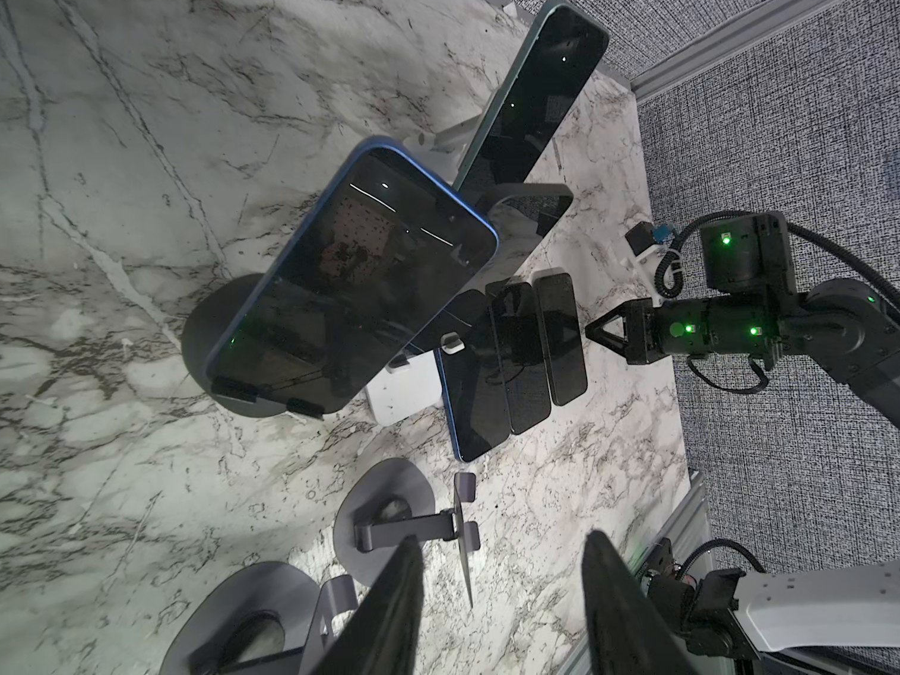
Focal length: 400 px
To be level with the matt black phone located at (514, 305), the gripper must still advance 33.2 cm.
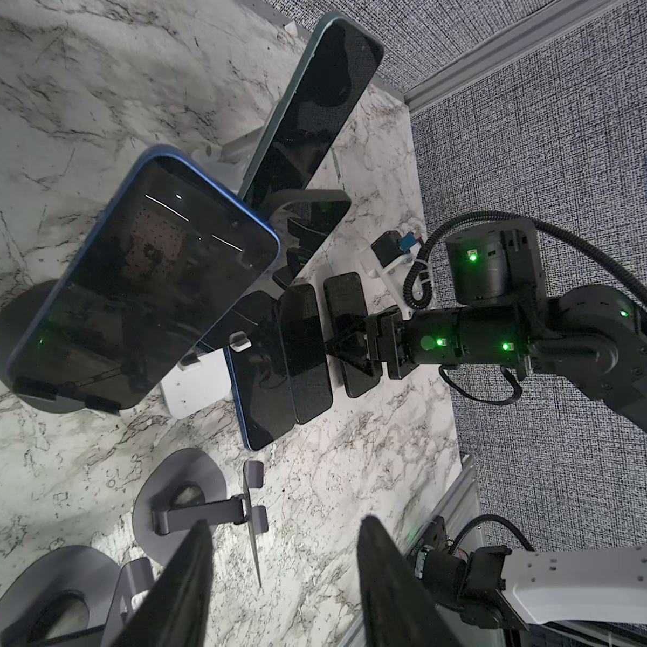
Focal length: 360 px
To be level with the matt black phone located at (299, 311), the gripper must still advance 32.5 cm.
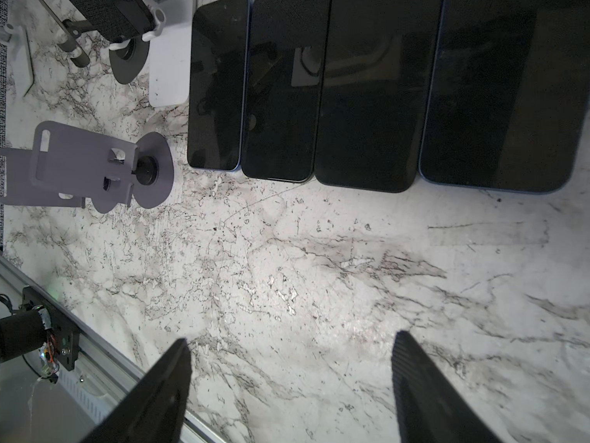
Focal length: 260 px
To be level with the phone located at (222, 17), the gripper must still advance 22.6 cm.
